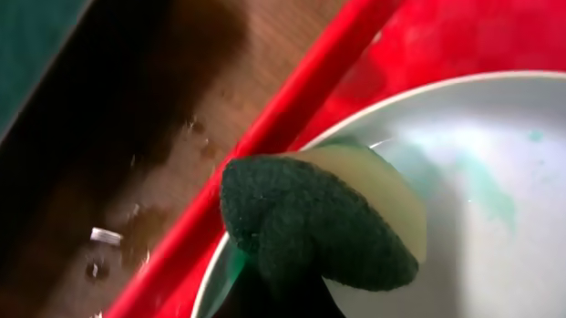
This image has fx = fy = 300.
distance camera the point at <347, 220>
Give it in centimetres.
7.0

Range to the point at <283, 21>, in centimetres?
9.8

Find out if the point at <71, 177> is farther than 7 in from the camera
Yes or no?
No.

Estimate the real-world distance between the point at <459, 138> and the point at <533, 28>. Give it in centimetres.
5.0

